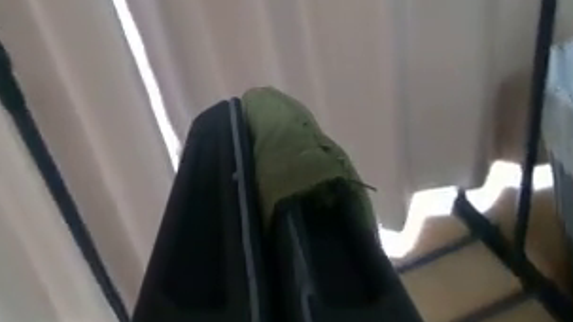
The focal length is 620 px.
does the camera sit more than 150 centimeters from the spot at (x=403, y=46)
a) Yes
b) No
b

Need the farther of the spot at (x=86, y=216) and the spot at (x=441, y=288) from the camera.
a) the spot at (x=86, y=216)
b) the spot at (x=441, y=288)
b

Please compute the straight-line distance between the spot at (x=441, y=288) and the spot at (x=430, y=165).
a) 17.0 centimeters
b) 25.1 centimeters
b

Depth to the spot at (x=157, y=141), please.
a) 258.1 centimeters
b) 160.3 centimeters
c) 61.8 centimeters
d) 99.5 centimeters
d

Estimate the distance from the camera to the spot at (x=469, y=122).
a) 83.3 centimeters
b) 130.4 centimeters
b

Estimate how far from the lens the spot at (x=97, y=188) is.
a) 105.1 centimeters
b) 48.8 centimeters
a

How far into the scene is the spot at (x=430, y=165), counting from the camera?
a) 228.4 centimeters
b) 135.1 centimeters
b

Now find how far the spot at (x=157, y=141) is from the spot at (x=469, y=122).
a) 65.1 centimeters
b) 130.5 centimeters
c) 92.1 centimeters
a

